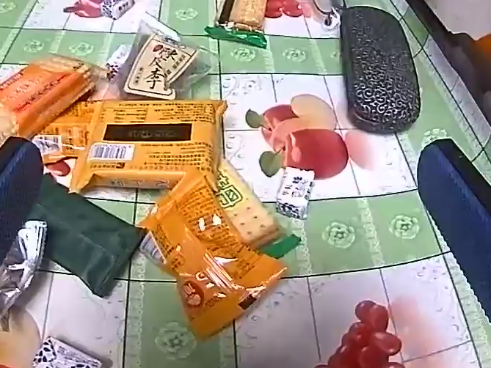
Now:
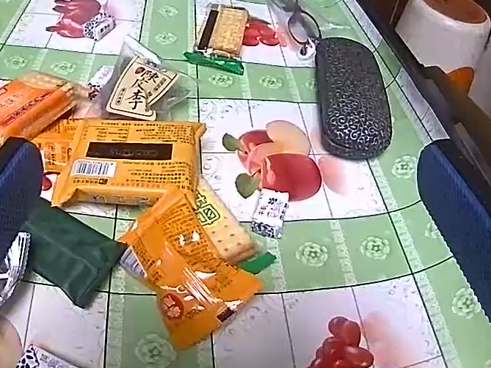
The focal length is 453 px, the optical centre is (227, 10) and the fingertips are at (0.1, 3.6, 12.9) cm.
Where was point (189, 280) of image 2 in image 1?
[209, 266]
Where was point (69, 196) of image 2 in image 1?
[86, 181]
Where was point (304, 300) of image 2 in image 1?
[330, 283]
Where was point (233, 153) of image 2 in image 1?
[257, 130]
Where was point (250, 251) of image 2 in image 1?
[274, 233]
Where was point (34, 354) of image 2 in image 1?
[52, 346]
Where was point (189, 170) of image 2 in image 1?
[209, 151]
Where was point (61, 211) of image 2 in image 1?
[79, 197]
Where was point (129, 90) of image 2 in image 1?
[147, 69]
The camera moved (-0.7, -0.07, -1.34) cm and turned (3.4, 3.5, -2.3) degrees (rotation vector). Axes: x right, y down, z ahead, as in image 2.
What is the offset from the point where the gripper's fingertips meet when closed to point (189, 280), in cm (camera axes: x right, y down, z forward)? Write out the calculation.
Same point in image 1: (209, 266)
Lens distortion: too large to triangulate
Depth by eye ≈ 21.6 cm
Right of the camera ≈ -2.1 cm
Down from the camera ≈ 14.8 cm
From the fingertips = (right, down, depth) - fingertips = (-2.1, 14.8, 21.6) - (0.1, 3.6, 12.9) = (-2.2, 11.2, 8.7) cm
Would closing now pinch that exact spot? no
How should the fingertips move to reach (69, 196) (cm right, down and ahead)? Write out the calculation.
Same point in image 1: (86, 181)
Lens distortion: too large to triangulate
Depth by eye ≈ 26.1 cm
Right of the camera ≈ -10.2 cm
Down from the camera ≈ 11.9 cm
From the fingertips = (right, down, depth) - fingertips = (-10.2, 11.9, 26.1) - (0.1, 3.6, 12.9) = (-10.3, 8.3, 13.2) cm
Would closing now pinch that exact spot? no
